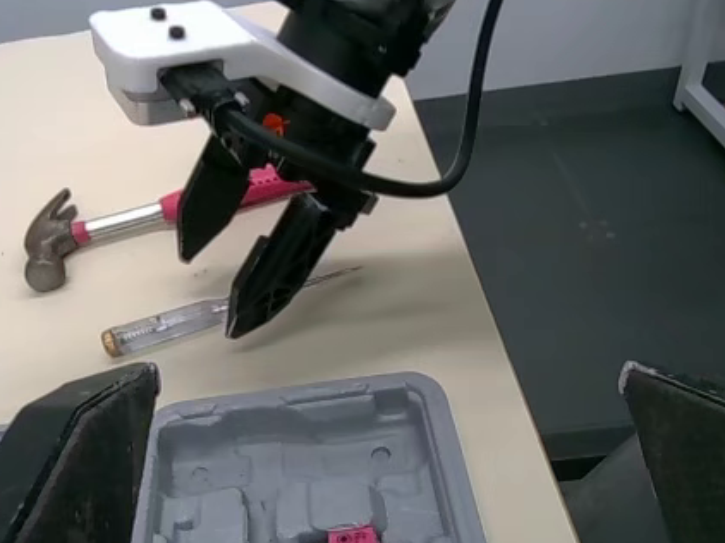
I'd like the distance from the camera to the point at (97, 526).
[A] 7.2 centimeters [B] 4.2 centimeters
[A]
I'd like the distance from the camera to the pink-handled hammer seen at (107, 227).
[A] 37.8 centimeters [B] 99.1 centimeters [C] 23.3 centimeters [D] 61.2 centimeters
[A]
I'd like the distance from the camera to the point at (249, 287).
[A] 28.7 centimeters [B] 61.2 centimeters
[A]
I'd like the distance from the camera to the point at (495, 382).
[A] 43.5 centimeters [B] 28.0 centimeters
[B]
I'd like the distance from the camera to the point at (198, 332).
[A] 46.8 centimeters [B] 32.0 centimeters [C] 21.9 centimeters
[B]
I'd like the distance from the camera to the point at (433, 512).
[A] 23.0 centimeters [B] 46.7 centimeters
[A]
